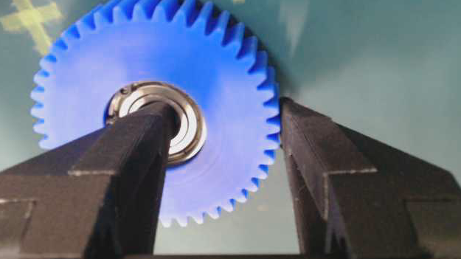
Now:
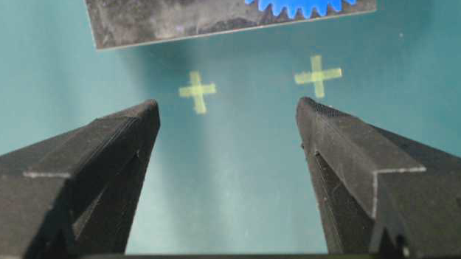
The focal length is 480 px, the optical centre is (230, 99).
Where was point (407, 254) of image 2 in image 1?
on the gripper
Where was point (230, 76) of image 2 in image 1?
out of view
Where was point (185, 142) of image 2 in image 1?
hidden
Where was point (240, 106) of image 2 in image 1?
hidden
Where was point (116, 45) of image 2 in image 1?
out of view
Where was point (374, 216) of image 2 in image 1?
on the gripper
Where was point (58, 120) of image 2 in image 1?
out of view
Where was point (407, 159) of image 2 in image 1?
on the gripper
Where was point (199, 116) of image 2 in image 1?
hidden
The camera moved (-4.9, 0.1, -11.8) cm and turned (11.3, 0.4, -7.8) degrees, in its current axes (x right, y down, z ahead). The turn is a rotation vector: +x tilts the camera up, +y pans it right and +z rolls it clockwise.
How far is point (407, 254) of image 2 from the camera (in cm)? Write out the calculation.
In image 1: it moves with the camera, so can't triangulate
Depth by eye ~ 8.3 cm
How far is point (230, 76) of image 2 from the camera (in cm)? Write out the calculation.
In image 1: out of view, so can't triangulate
Depth by eye ~ 28.4 cm
